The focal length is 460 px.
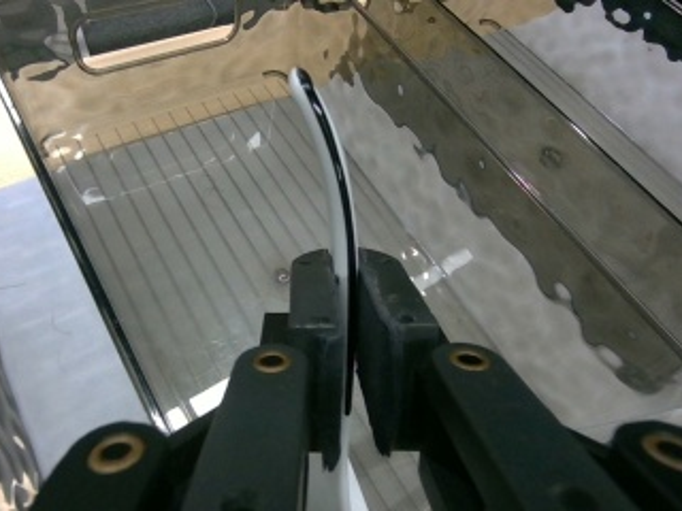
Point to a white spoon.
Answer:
(339, 211)

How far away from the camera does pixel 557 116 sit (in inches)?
8.31

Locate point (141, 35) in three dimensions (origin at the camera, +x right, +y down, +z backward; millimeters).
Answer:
(-98, -109, -219)

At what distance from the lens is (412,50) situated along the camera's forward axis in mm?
254

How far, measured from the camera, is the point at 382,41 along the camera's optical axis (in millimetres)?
213

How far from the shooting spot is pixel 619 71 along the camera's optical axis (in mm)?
325

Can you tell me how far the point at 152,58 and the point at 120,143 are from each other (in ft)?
0.15

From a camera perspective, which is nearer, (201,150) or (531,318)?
(531,318)

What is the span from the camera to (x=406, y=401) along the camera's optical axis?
0.08 metres

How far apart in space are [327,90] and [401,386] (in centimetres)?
21.9

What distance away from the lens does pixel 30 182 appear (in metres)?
0.21

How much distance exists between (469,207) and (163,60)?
0.569 feet

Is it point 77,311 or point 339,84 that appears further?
point 339,84

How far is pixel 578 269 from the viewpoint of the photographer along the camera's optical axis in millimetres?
177

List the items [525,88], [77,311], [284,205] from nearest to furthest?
[77,311] → [525,88] → [284,205]

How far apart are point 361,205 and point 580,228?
10.6 cm

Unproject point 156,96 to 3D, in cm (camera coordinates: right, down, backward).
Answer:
(-10.2, -8.8, -24.9)

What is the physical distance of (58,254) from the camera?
200mm
